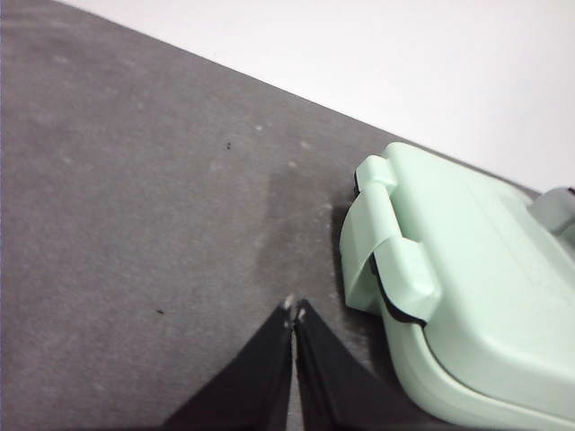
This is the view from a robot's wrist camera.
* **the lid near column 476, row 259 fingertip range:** 7 in
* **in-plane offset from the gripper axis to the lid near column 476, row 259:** right: 5 in / down: 2 in
